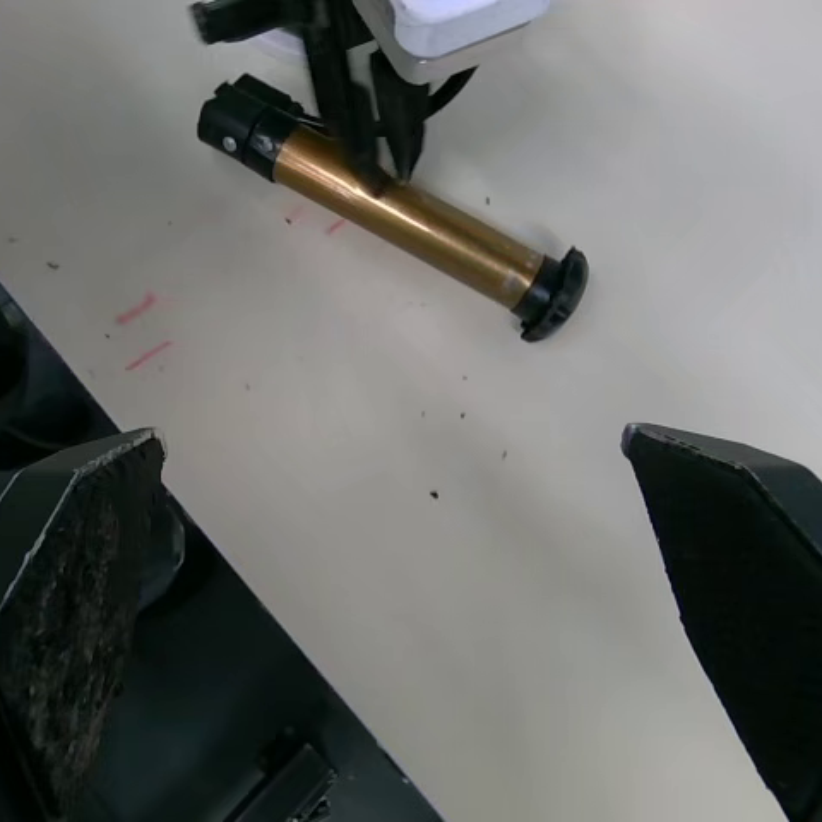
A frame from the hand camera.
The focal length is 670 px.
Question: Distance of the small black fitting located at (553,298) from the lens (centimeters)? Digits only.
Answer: 27.8

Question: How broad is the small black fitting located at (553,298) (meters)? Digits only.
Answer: 0.020

